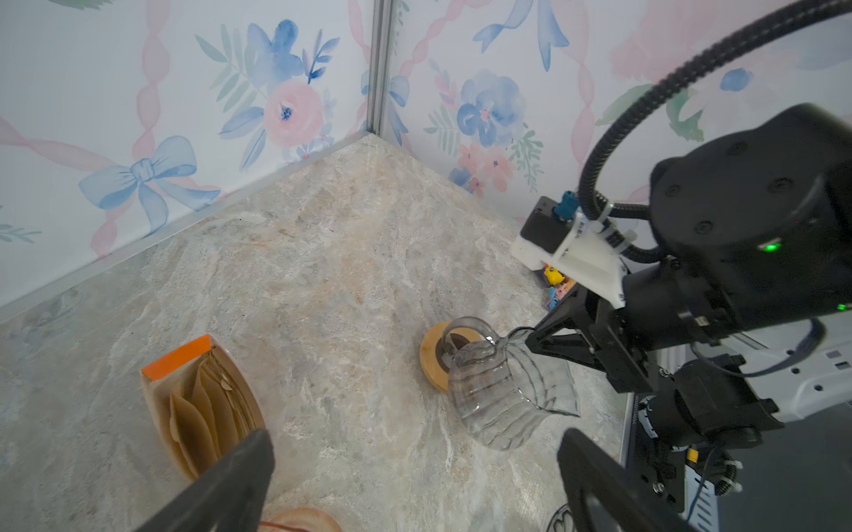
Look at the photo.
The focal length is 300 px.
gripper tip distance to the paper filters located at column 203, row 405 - 25.7 cm
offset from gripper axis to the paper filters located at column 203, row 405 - left: 18.6 cm / down: 12.7 cm
